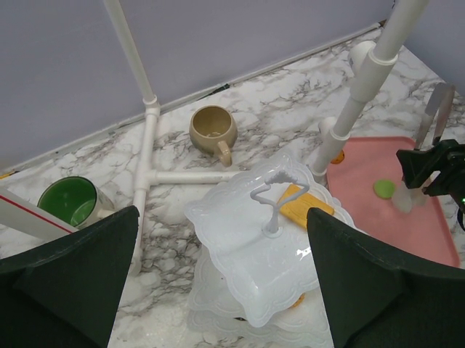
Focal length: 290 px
In a left-right mirrored copy of the photo, which side of the tan mug located at (213, 128) is the green-lined mug located at (73, 199) on, left or right? Return JSON.

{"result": "right"}

Suppose the tan mug located at (213, 128) and the green-lined mug located at (73, 199) switched positions. On which side of the tan mug located at (213, 128) would the green-lined mug located at (73, 199) then be, right or left? Return JSON.

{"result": "right"}

